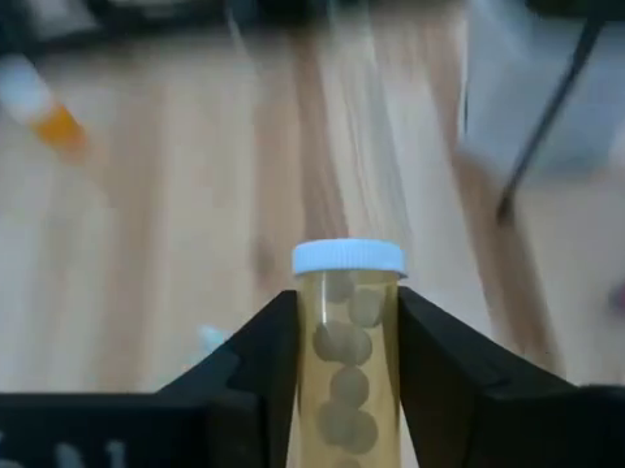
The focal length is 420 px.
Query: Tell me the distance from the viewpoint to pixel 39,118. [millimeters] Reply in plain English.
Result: Measured from the camera, pixel 39,118 is 400mm away.
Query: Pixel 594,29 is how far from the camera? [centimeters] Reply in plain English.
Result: Along the camera's viewing axis, pixel 594,29 is 25.1cm out.
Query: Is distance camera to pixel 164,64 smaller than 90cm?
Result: yes
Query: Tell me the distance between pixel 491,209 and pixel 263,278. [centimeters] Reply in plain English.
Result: The vector from pixel 491,209 to pixel 263,278 has a length of 19.4cm.
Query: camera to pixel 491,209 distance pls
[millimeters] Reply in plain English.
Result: Along the camera's viewing axis, pixel 491,209 is 347mm out.
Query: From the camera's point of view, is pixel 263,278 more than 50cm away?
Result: no
